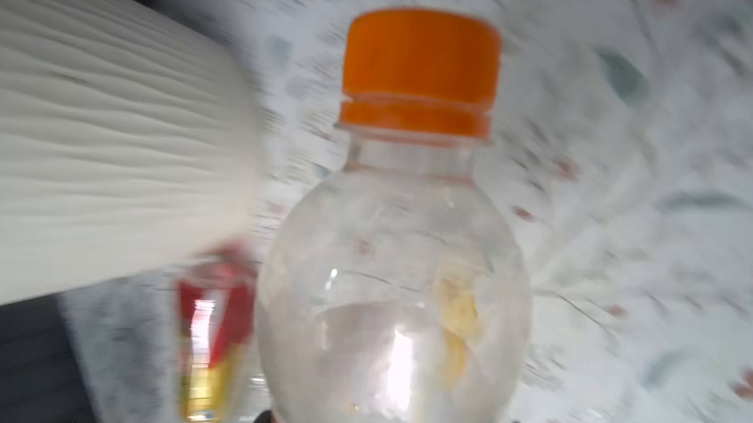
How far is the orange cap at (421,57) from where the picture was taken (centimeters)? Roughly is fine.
6
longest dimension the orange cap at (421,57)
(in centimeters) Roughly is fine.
3
